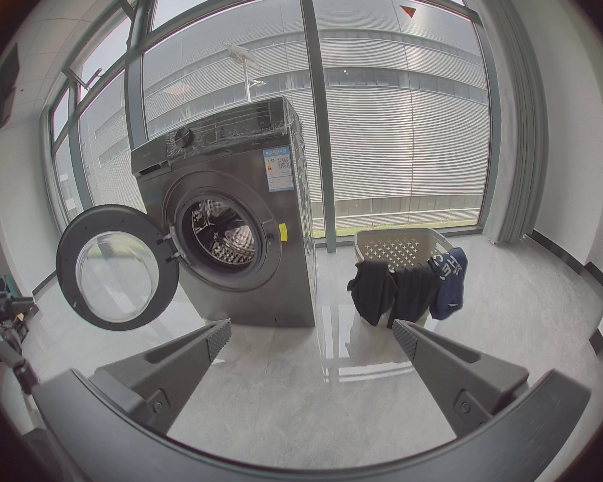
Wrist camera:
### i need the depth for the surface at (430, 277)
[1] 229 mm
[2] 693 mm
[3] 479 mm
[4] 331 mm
3

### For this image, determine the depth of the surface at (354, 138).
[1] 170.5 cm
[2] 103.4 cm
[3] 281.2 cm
2

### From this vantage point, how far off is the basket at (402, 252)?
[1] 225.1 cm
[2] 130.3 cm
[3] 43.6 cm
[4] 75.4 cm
4

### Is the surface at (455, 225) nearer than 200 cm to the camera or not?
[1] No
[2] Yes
2

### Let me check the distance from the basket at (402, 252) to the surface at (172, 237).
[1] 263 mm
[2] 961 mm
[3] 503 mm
2

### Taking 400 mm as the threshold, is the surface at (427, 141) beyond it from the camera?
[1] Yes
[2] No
1

